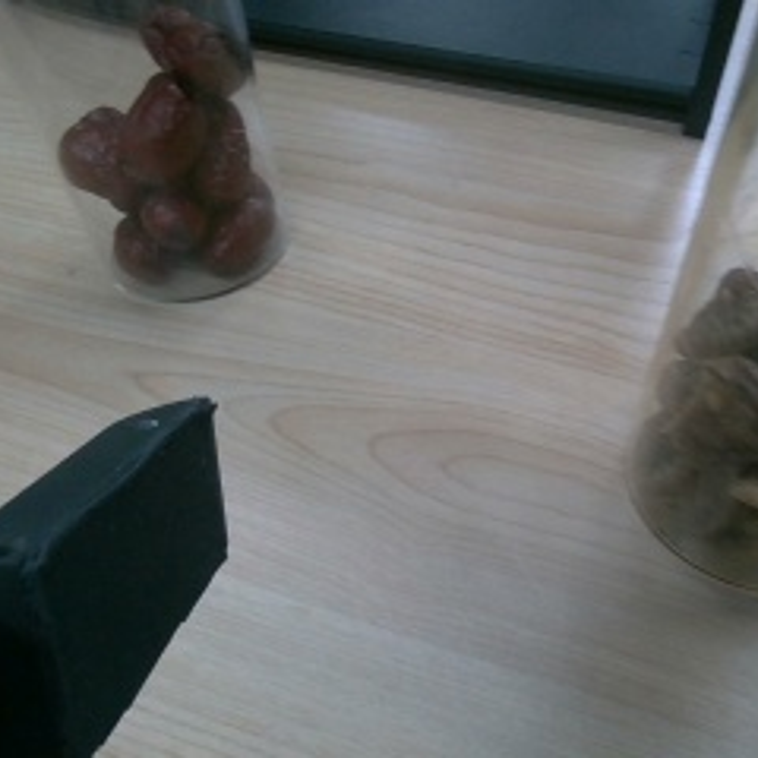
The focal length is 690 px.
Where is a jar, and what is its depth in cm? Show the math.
Location: (127, 67)
Edges: (49, 157), (256, 116)
Span in the image = sqrt((256 - 49)^2 + (157 - 116)^2) = 211 px
Real span: about 5.9 cm
Distance from the camera = focal length * real span / span in the image = 690 * 5.9 / 211 = 19.3 cm
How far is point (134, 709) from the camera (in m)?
0.145
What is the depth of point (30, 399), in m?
0.198
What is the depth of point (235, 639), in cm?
15.5
